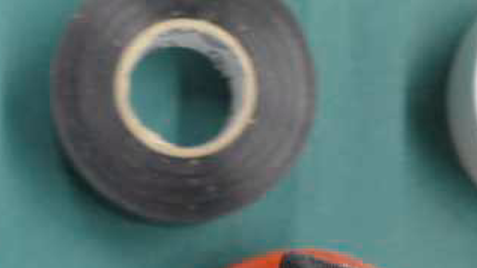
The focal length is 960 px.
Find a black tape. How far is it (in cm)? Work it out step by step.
Location: (160, 187)
Opposite edges: (51, 90), (313, 90)
Span in the image = 313 - 51 = 262 px
Actual span ~ 6.8 cm
Depth = focal length * actual span / span in the image = 960 * 6.8 / 262 = 24.9 cm
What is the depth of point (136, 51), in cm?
24.8
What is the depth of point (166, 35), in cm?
25.4
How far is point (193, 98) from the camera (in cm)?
26.6
